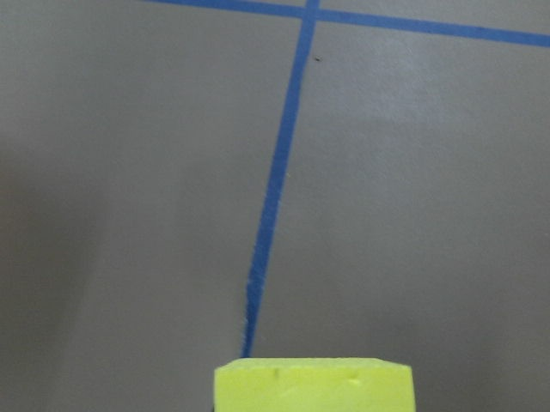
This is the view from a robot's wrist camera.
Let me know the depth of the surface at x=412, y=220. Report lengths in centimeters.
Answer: 24.1 cm
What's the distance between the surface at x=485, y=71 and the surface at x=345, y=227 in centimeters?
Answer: 14.5 cm
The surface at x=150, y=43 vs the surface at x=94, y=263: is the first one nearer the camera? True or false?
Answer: False
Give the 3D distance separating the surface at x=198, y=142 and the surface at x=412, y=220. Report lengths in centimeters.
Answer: 14.6 cm
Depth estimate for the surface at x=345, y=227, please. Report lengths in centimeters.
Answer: 24.2 cm
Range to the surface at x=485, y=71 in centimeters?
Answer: 26.7 cm
